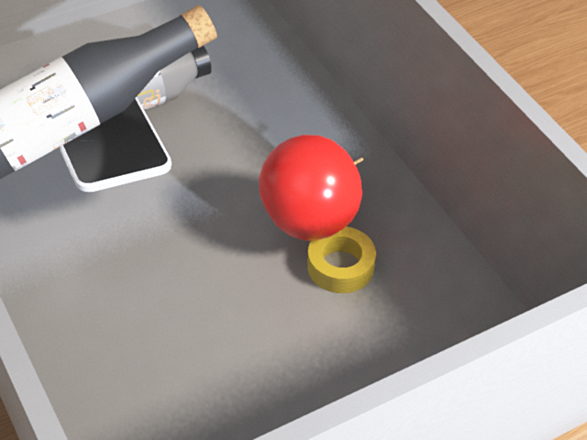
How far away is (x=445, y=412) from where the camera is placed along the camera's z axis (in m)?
0.676

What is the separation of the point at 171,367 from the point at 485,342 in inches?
10.82

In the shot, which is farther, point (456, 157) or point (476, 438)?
point (456, 157)

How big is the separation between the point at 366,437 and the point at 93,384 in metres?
0.260

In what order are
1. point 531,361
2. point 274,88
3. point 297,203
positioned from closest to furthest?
point 531,361, point 297,203, point 274,88

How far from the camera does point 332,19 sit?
39.51 inches

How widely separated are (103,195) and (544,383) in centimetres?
41.0

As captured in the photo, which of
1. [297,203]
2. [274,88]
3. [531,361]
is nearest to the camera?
[531,361]

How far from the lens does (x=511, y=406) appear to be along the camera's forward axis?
0.723 m

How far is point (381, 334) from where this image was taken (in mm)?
859

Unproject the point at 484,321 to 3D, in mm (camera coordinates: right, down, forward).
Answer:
(148, 78, 869)

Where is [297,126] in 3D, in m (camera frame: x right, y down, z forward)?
(0.004, -0.083, 1.004)

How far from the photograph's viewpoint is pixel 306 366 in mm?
839

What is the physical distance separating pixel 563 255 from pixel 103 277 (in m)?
0.354

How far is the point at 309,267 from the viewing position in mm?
889

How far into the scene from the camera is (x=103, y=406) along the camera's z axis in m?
0.812

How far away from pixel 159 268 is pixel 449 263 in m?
0.233

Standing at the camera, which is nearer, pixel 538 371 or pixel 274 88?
pixel 538 371

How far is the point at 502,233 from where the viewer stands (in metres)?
0.869

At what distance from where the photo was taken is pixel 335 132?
100.0cm

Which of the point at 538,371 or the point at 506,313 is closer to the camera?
the point at 538,371

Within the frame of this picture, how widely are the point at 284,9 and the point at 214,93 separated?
126 mm

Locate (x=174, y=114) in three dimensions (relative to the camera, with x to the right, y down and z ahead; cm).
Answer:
(-10.7, -9.5, 101.1)
